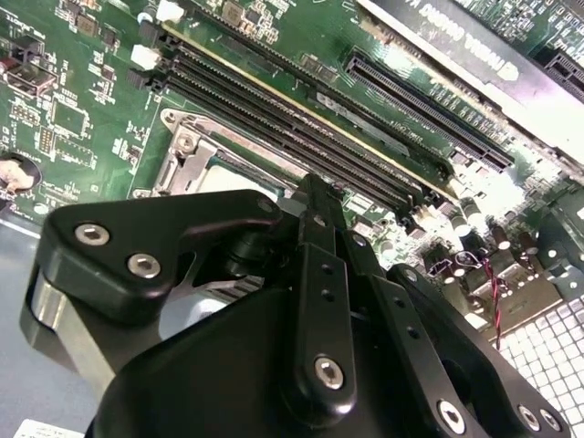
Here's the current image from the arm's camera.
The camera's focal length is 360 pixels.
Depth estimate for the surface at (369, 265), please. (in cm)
Looks like 11.3 cm.
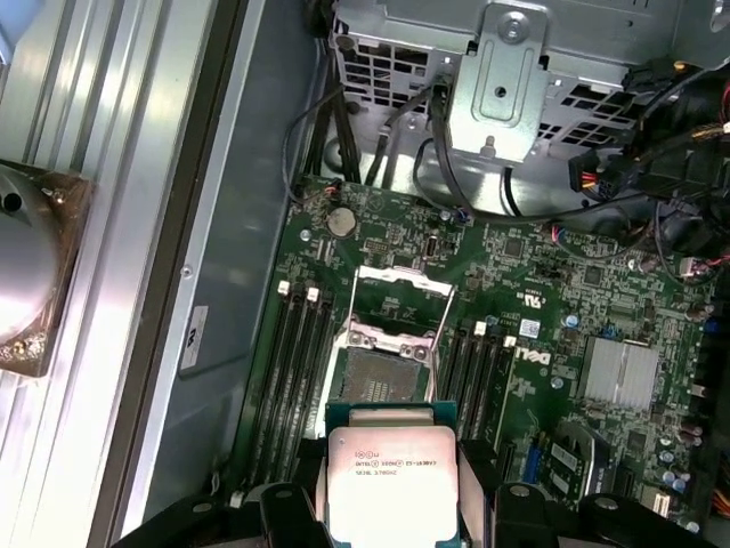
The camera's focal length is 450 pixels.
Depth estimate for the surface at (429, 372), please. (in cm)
Looks like 31.5 cm.
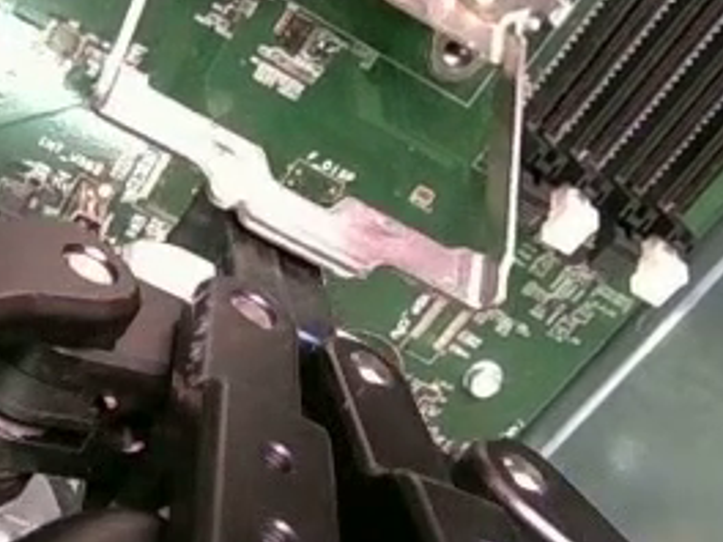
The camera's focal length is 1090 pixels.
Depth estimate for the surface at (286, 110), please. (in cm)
Looks like 19.6 cm.
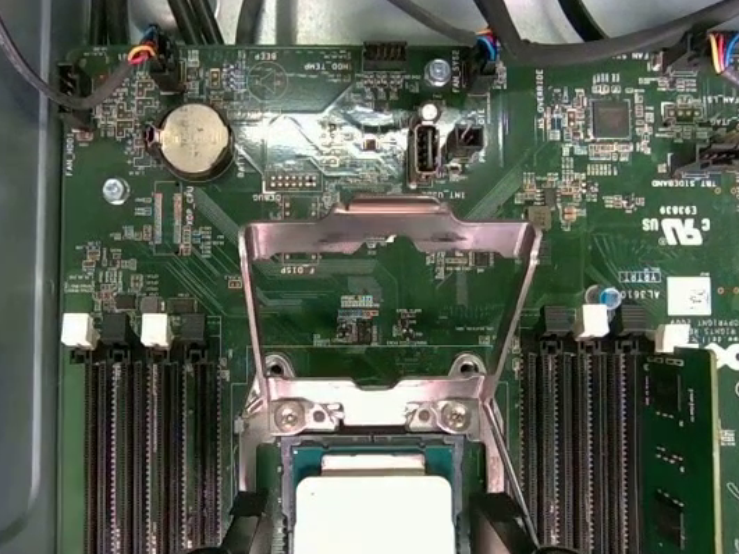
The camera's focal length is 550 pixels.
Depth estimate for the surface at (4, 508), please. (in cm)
Looks like 13.0 cm.
